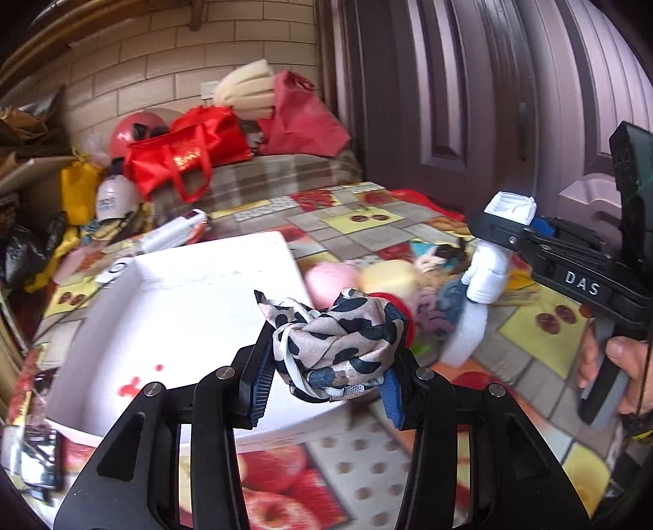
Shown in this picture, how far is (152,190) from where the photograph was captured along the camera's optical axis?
61.8 centimetres

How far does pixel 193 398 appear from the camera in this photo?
0.219ft

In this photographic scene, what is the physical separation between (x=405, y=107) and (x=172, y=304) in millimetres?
1016

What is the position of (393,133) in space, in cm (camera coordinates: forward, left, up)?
(88.1, -28.2, 53.6)

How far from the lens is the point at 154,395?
6.0cm

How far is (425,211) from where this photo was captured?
0.551 metres

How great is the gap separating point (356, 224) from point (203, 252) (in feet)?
0.977

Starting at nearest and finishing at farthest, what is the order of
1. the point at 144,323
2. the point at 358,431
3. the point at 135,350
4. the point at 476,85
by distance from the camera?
1. the point at 358,431
2. the point at 135,350
3. the point at 144,323
4. the point at 476,85

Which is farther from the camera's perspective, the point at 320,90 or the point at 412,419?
the point at 320,90

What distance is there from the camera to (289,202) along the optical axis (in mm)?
630

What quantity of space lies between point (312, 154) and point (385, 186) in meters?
0.342

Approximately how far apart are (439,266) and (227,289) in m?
0.252

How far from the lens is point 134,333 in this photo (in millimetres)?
226

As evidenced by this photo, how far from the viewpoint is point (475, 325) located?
0.540ft

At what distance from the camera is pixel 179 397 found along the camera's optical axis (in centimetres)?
6.6

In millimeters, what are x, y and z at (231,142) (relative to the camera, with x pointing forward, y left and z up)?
(687, 289, 392)

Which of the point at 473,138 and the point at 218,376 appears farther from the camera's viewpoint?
the point at 473,138

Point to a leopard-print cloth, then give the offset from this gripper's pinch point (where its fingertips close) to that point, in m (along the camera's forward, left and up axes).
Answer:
[338, 338], offset (-0.051, -0.005, 0.011)
